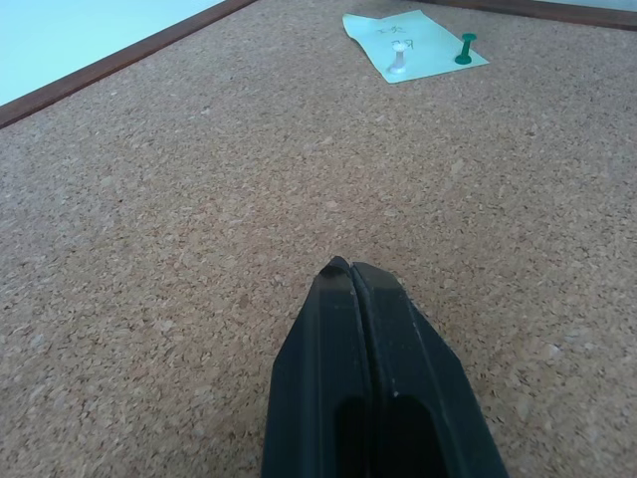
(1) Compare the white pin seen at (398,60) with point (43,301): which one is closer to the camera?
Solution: point (43,301)
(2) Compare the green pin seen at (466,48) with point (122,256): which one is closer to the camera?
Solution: point (122,256)
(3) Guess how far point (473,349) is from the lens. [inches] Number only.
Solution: 3.7
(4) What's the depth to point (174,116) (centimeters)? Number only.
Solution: 17.4
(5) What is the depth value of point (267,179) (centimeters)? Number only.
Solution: 13.9
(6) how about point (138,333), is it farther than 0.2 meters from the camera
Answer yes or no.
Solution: no
